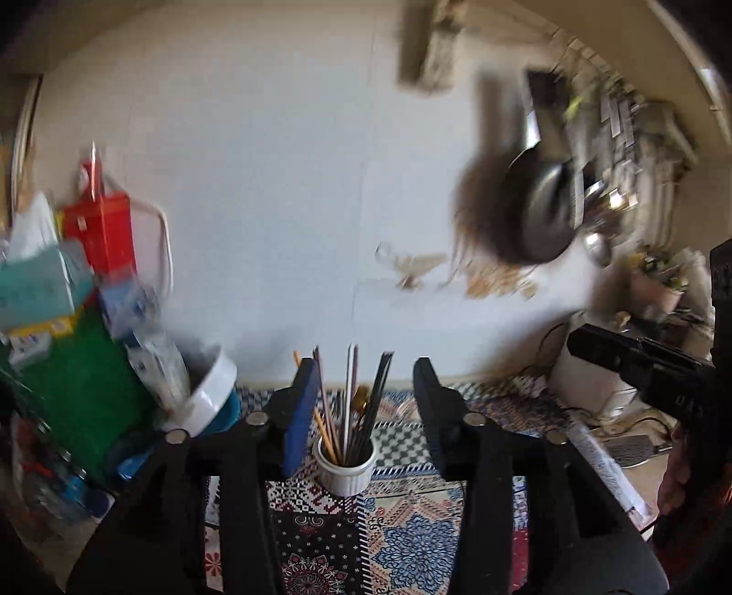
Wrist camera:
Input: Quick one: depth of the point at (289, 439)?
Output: Roughly 0.078 m.
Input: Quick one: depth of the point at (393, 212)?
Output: Roughly 0.442 m.
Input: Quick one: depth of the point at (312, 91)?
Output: Roughly 0.344 m.
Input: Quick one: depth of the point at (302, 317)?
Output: Roughly 0.493 m.
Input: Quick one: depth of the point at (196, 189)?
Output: Roughly 0.375 m.
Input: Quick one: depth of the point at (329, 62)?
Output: Roughly 0.326 m.
